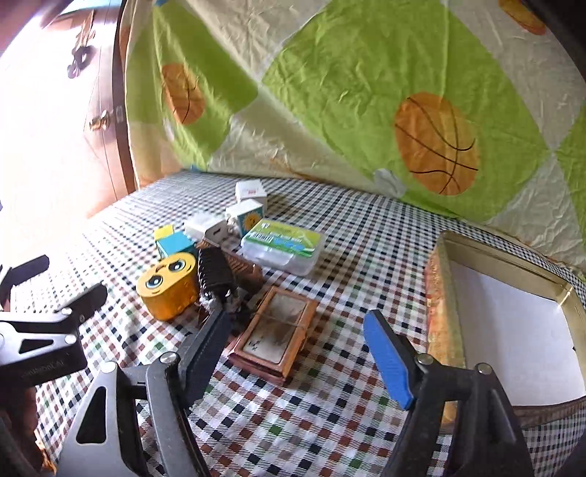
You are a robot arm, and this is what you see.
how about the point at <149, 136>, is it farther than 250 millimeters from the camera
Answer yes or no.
yes
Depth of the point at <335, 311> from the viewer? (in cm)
18.7 centimeters, roughly.
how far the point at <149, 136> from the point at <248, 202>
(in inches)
About 18.6 inches apart.
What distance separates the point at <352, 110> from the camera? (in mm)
Roughly 292 millimeters from the viewpoint.
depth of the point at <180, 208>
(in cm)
Its depth is about 33.8 centimeters.
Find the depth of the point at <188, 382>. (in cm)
Approximately 6.1 centimeters.
